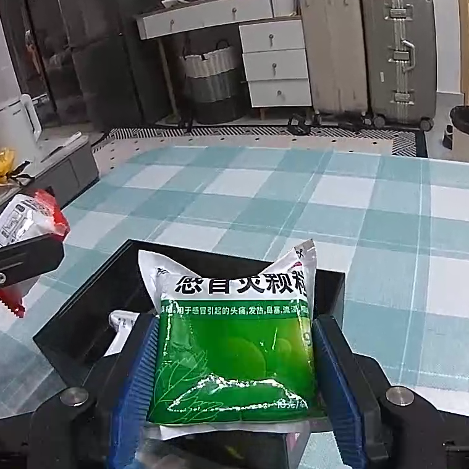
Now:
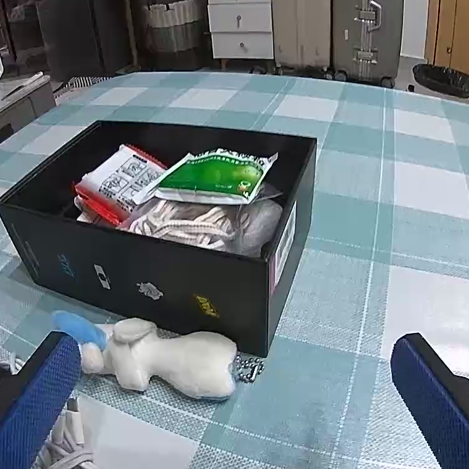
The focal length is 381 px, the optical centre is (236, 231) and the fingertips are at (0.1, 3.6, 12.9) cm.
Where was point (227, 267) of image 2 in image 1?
[252, 436]
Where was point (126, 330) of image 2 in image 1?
out of view
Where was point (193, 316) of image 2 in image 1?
[223, 454]
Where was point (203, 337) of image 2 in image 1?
out of view
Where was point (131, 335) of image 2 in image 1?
out of view
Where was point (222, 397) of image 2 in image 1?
out of view
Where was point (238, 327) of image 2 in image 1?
[263, 467]
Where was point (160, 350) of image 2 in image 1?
out of view
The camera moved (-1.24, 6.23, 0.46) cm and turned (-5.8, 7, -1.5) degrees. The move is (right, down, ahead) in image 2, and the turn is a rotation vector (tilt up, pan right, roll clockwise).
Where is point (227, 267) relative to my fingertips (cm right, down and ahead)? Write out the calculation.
In image 1: (252, 436)
Lens distortion: too large to triangulate
Depth by eye ≈ 16.0 cm
Right of the camera = (x − centre x) × depth / focal length = (227 − 236) × 16.0 / 381 = -0.4 cm
Down from the camera = (y − centre y) × depth / focal length = (267 − 231) × 16.0 / 381 = 1.5 cm
Offset = (right, down, depth) − fingertips = (-0.4, 1.5, 16.0) − (0.1, 3.6, 12.9) = (-0.5, -2.1, 3.1) cm
Between the fingers? no
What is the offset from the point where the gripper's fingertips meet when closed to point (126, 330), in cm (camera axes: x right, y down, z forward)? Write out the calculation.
In image 1: out of view, so can't triangulate
Depth by eye ≈ 17.4 cm
Right of the camera ≈ -5.3 cm
Down from the camera ≈ 4.8 cm
Offset = (right, down, depth) − fingertips = (-5.3, 4.8, 17.4) − (0.1, 3.6, 12.9) = (-5.4, 1.2, 4.5) cm
Between the fingers? no
